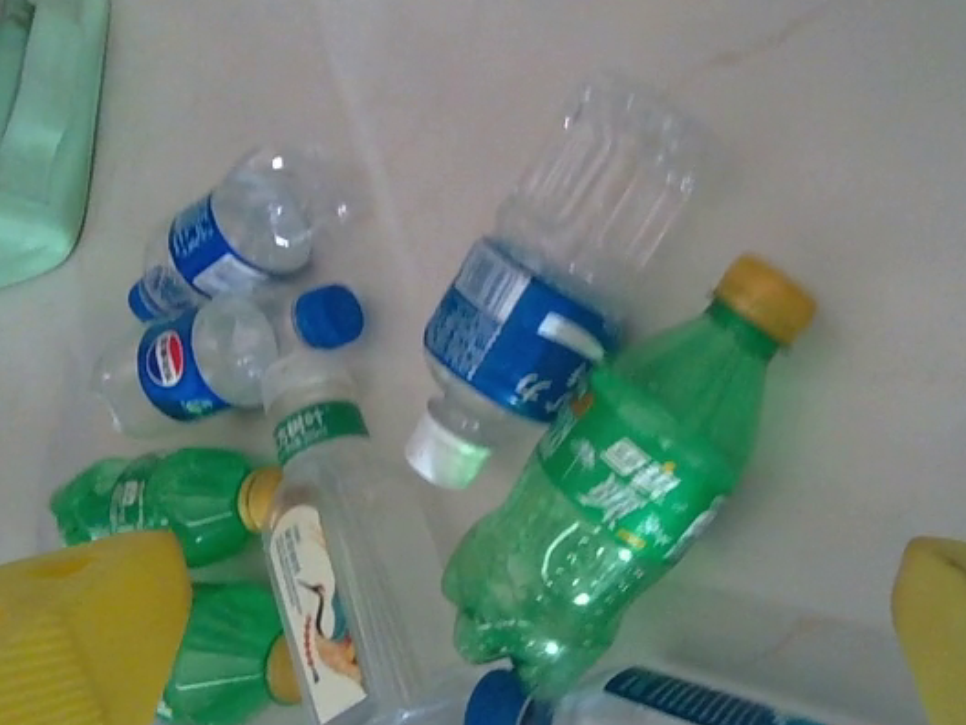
If the arm must grab whichever item is horizontally nearer the right edge of the image, which does it take, the white cap at (443, 458) or the green bottle at (633, 469)?
The green bottle

Which side of the gripper, from the camera's view, would an incorrect description put the yellow cap at (756, 290) on, left or right?
Left

In a mirror-image copy of this photo, is the yellow cap at (756, 290) to the right or left of the white cap at (443, 458)?
Left

If the green bottle at (633, 469) were knocked straight sideways toward the farther of the photo's left and right edges, which edge would it head for, left or right?
Left

If the items were listed from top to bottom as they appear in the image, would the white cap at (443, 458) come before the yellow cap at (756, 290)?
No

